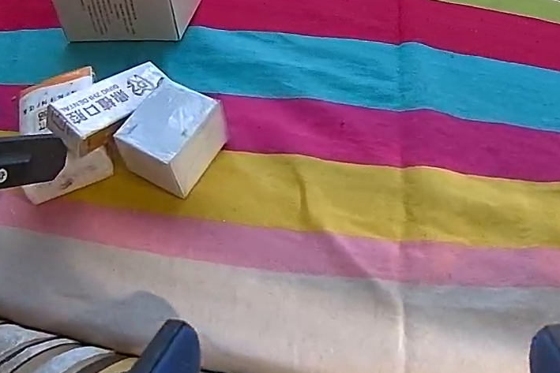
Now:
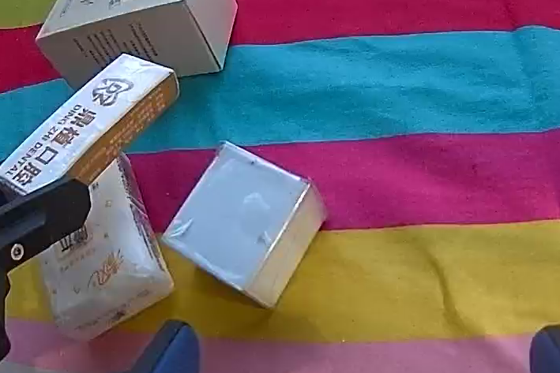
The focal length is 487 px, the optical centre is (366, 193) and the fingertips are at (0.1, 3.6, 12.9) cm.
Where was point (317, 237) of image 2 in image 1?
[220, 153]
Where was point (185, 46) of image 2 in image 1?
[158, 16]
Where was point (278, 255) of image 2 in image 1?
[188, 155]
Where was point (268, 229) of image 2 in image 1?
[186, 128]
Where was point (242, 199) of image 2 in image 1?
[173, 109]
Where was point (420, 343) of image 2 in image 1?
[278, 230]
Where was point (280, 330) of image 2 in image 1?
[181, 209]
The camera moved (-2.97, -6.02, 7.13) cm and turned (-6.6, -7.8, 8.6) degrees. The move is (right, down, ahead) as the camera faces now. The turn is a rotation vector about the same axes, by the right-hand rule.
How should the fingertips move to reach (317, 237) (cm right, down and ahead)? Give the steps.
Same point in image 1: (220, 153)
Lens distortion: small
Corrected for the turn = (220, 153) rotated by (6.6, 7.8, -8.6) degrees = (280, 115)
Parallax in y = 115 − 237 = -122 px
Pixels from centre = 115 − 193 = -78 px
Depth = (focal length × move down − pixels from centre × move ahead) ÷ parallax = (487 × (-6.02) − (-78) × 7.13) ÷ (-122) = (-2931.74 − (-556.14)) ÷ (-122) = -2375.6 ÷ (-122) = 19.5 cm
Right of the camera = (x − centre x) × depth ÷ focal length = (317 − 366) × 19.5 ÷ 487 = -2.0 cm
Down from the camera = (y − centre y) × depth ÷ focal length = (237 − 193) × 19.5 ÷ 487 = 1.8 cm
From the fingertips = (right, down, depth) − fingertips = (-2.0, 1.8, 19.5) − (0.1, 3.6, 12.9) = (-2.1, -1.8, 6.6) cm
Between the fingers? no
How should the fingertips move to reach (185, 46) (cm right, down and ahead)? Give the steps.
Same point in image 1: (158, 16)
Lens distortion: too large to triangulate
Depth by eye ≈ 21.9 cm
Right of the camera ≈ -8.9 cm
Down from the camera ≈ -7.2 cm
From the fingertips = (right, down, depth) − fingertips = (-8.9, -7.2, 21.9) − (0.1, 3.6, 12.9) = (-9.0, -10.8, 9.0) cm
Between the fingers? no
